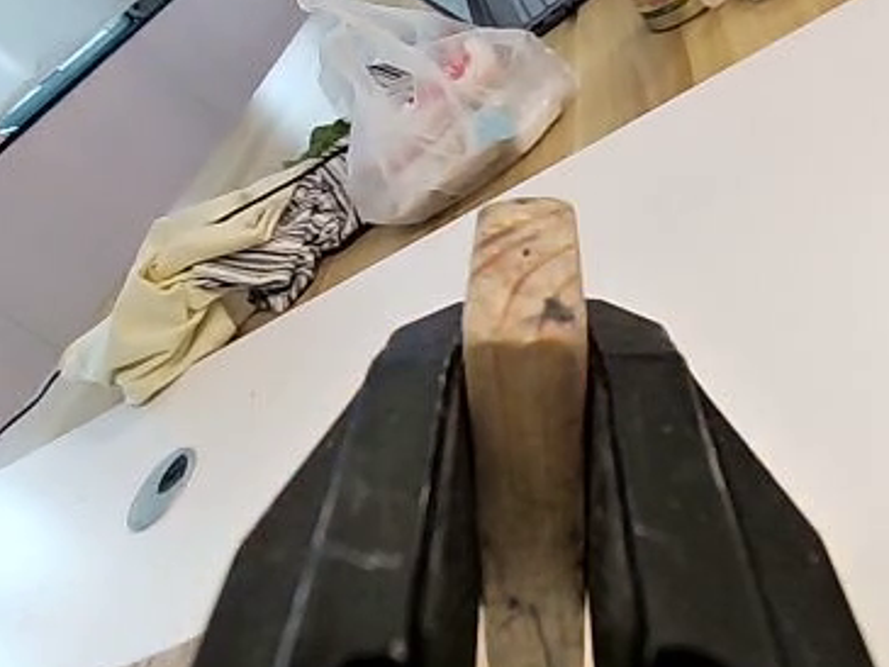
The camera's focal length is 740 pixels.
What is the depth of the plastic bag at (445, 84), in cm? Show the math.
Physical size ≈ 15.6 cm
Endpoints: (341, 112), (552, 56)
Size in pixels = √((552 - 341)² + (112 - 56)²) = 218 px
Distance = focal length · physical size / size in pixels = 740 · 15.6 / 218 = 53.0 cm
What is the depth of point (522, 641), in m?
0.091
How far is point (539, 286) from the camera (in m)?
0.080
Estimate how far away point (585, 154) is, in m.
0.425
